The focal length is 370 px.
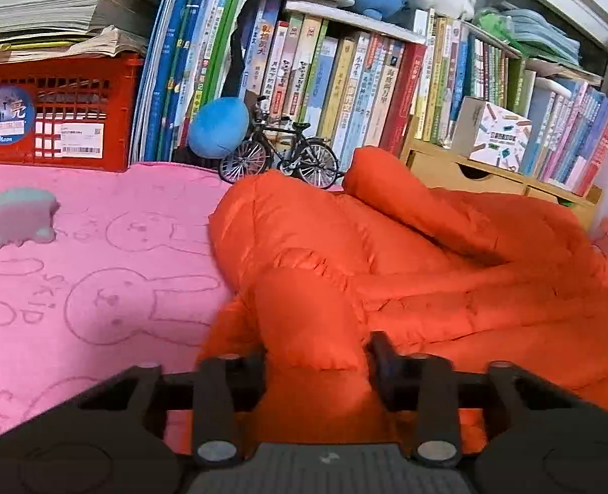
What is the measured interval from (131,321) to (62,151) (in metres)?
0.301

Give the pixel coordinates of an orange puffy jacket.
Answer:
(430, 268)

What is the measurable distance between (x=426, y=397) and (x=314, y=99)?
47.1 cm

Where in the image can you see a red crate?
(39, 111)

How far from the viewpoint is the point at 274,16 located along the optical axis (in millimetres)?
398

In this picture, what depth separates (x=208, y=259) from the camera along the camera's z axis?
0.887ft

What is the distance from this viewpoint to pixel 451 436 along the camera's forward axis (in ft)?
0.198

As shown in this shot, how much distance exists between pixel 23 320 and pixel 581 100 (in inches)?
32.32

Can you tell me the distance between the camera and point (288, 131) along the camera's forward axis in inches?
18.37

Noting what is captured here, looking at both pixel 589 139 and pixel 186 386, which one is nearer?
pixel 186 386

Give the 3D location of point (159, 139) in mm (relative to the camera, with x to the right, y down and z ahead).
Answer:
(-174, -128, 413)

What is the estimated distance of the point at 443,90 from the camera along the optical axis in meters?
0.517

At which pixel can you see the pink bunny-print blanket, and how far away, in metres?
(78, 288), 0.204 metres

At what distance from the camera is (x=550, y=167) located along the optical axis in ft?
1.843

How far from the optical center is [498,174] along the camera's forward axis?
0.523 meters

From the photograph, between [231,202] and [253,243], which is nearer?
[253,243]

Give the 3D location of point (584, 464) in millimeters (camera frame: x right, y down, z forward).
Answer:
(47, 37, 42)

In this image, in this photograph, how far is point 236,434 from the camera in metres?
0.065

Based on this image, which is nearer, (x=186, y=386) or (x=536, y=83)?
(x=186, y=386)

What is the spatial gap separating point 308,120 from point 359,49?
0.122 m

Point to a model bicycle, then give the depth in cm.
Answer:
(279, 152), 47.8 cm
